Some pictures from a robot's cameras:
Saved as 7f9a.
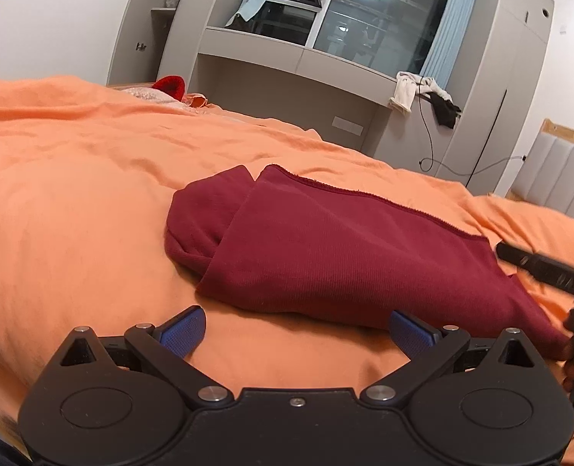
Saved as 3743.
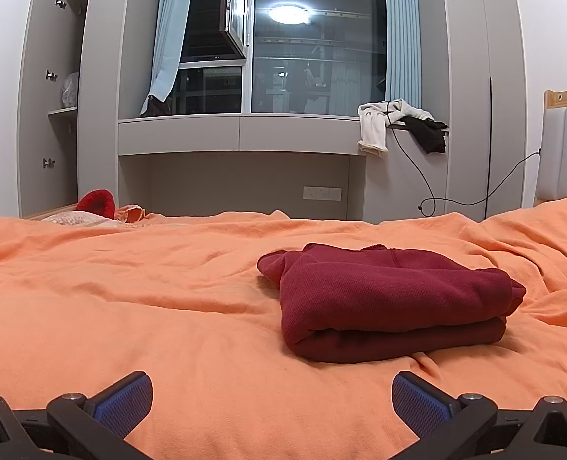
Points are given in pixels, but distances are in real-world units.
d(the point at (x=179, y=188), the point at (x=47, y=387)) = 244.3 centimeters
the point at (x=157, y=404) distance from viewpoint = 19.7 centimeters
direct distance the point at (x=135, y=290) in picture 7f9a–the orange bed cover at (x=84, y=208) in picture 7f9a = 8.6 centimeters
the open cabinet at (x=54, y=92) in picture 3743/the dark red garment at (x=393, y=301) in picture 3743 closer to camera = The dark red garment
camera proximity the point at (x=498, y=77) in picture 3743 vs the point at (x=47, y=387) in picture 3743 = The point at (x=47, y=387) in picture 3743
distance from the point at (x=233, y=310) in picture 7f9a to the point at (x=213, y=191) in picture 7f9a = 10.4 centimeters
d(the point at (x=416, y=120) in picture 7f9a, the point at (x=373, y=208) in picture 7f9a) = 166.7 centimeters
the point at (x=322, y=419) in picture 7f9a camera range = 5.3 centimeters
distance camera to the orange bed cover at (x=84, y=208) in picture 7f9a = 16.7 centimeters
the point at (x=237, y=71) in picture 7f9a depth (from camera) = 211.4 centimeters
